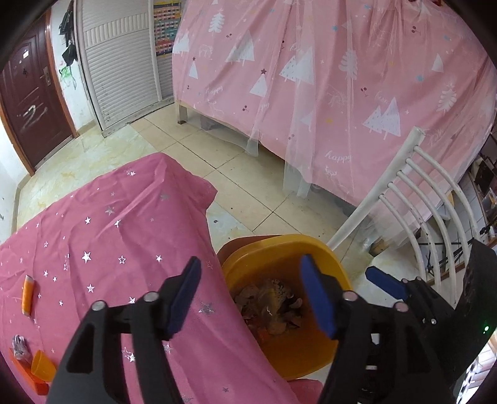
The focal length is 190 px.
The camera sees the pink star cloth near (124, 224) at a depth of 180 millimetres.
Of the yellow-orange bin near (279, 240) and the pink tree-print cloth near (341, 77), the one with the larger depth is the pink tree-print cloth.
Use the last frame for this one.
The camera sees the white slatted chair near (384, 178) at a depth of 332 millimetres.
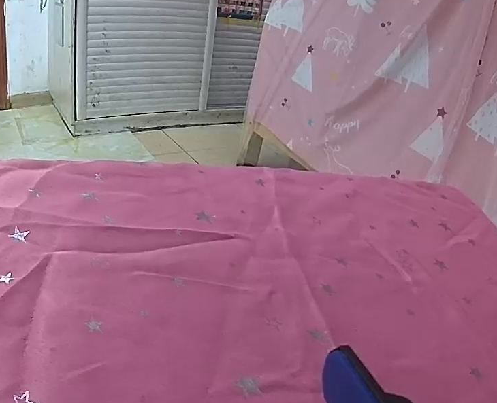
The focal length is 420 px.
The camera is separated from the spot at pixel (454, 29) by 1177 millimetres.
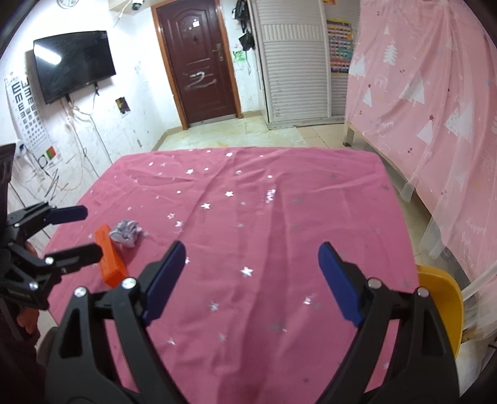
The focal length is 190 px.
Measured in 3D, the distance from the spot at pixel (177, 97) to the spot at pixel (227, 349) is 2866 millimetres.
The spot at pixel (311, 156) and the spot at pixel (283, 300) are 215 millimetres apart.
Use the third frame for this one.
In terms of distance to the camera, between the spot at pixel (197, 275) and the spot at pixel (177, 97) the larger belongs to the spot at pixel (177, 97).
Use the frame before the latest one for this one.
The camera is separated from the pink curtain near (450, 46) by 1198 millimetres.
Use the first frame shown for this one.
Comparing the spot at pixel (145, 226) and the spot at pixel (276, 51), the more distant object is the spot at pixel (276, 51).
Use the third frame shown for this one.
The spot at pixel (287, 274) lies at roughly 155 millimetres from the camera.
